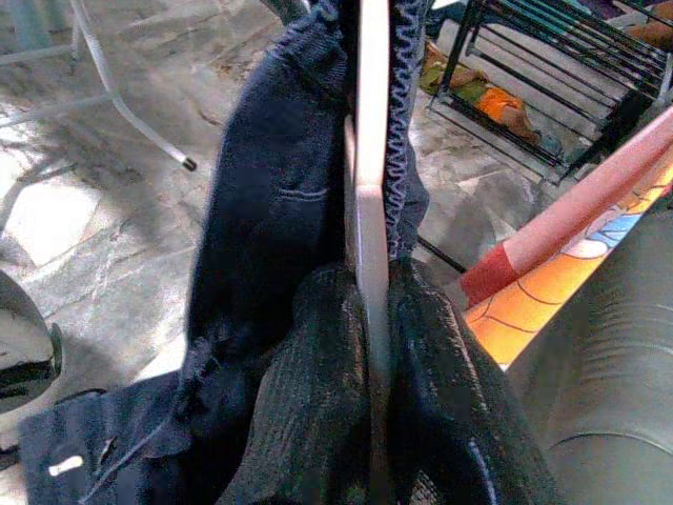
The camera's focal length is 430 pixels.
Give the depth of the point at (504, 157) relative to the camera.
134.5 cm
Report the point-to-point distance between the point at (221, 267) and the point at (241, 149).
3.2 cm
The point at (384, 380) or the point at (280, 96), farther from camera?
the point at (280, 96)
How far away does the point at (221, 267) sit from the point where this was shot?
11.1 cm
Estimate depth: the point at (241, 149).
9.8 cm
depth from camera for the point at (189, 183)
96.5 cm
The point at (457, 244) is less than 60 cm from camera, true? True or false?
false
